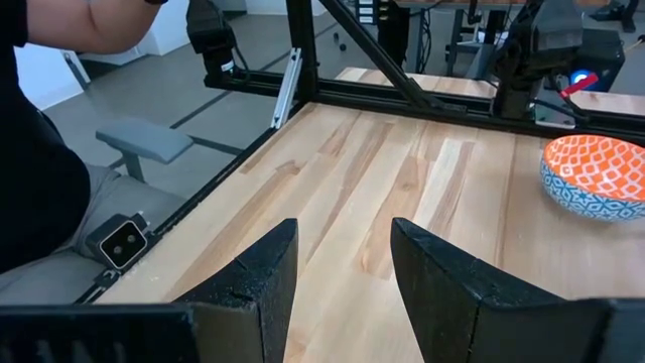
[INFO] the patterned bowl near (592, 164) separation from fingertips (cm): 43.4
